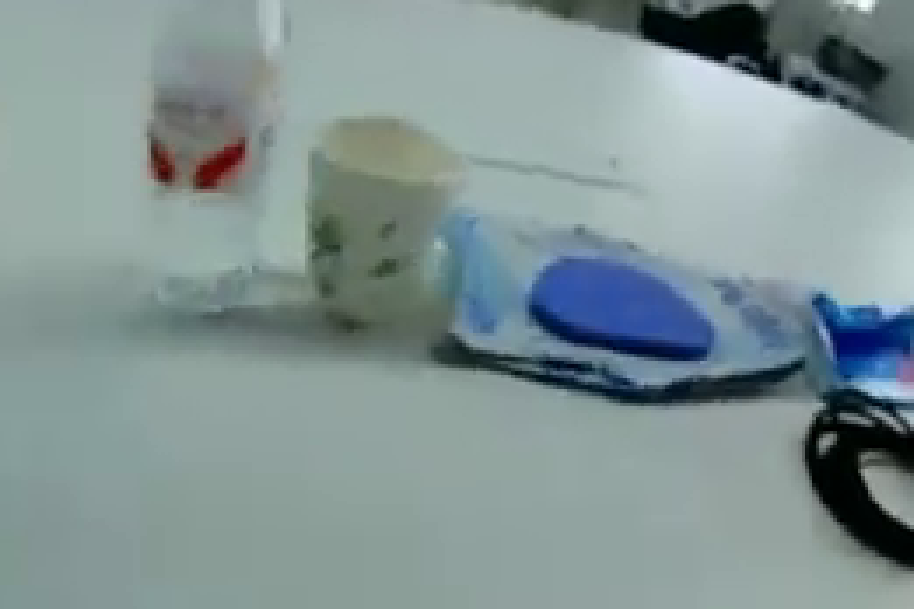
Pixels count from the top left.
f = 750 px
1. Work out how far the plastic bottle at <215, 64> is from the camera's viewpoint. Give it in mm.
It's roughly 240 mm from the lens.
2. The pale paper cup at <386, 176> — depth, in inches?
Approximately 11.4 in.
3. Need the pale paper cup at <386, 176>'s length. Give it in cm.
Looks like 9.7 cm.
